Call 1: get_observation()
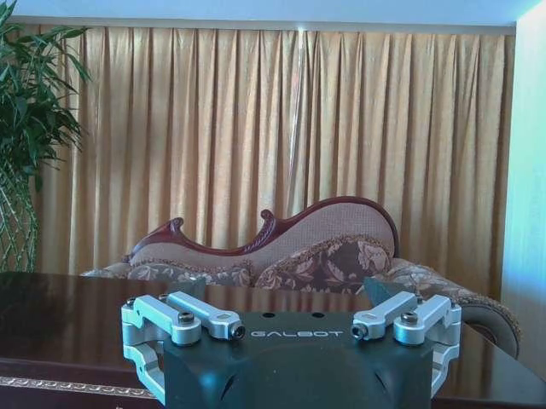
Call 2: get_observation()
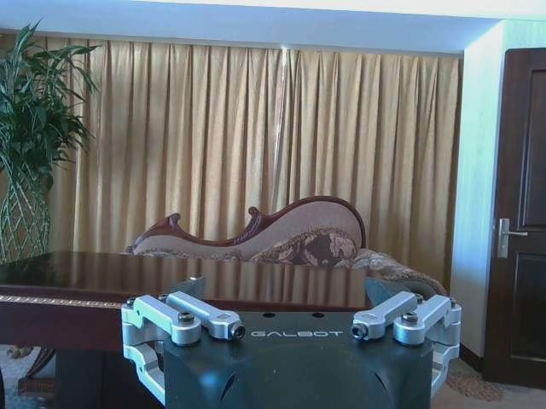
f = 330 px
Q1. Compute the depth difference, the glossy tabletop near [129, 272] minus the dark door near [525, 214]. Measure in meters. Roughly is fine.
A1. -1.0

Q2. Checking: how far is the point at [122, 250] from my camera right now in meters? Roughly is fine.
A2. 2.9

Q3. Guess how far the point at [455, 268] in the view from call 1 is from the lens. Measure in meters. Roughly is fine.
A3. 2.6

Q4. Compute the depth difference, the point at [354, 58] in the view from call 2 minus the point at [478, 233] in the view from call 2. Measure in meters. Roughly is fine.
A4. 0.7

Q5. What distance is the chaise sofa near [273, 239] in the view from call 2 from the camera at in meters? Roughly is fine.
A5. 2.3

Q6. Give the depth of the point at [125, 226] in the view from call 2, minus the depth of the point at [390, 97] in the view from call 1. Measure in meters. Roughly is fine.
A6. 0.4

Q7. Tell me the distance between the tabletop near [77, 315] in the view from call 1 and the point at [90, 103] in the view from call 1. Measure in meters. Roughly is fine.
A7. 2.5

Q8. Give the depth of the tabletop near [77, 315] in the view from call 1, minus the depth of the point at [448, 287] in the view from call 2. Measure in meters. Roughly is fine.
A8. -2.2

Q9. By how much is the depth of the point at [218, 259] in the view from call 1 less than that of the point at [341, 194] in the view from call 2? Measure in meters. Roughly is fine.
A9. 0.9

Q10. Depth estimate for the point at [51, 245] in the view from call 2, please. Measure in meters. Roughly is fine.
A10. 2.9

